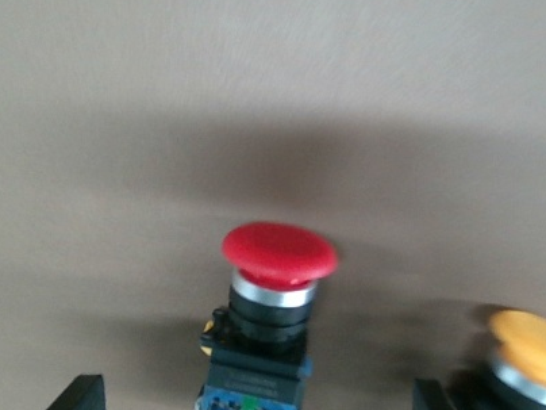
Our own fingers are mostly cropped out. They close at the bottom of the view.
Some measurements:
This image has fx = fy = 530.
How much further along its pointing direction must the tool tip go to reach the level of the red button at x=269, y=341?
16 mm
